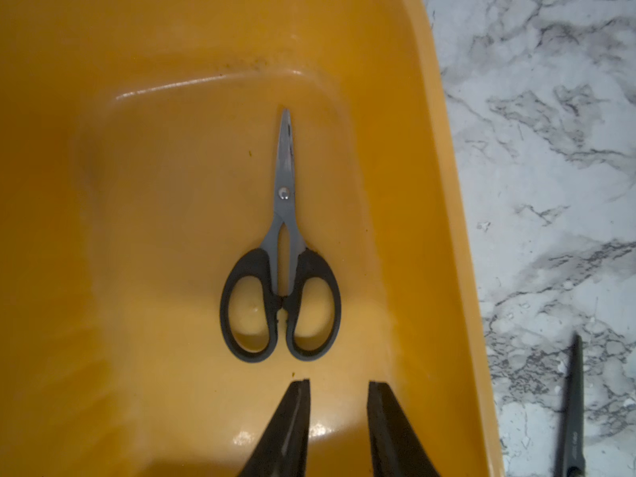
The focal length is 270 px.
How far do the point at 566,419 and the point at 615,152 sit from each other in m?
0.150

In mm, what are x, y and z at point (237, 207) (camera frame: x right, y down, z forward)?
(-41, -15, 142)

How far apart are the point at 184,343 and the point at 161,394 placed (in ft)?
0.087

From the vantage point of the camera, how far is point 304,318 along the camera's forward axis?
0.143 m

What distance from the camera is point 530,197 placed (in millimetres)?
145

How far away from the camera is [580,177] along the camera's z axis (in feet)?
0.477

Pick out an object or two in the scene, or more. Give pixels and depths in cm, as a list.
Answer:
- shallow yellow-orange plastic storage box (118, 206): 14.0 cm

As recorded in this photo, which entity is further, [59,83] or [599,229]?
[599,229]

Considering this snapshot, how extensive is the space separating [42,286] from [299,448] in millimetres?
119

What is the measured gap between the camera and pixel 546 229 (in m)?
0.145

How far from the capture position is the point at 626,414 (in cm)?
14.6

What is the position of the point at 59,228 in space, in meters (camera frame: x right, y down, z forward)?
(-0.113, -0.004, 0.126)

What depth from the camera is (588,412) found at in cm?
14.6

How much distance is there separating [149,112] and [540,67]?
213mm

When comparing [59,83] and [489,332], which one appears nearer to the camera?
[59,83]

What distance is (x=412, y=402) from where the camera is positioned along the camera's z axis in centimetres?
13.3

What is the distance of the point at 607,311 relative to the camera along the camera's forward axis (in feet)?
0.479
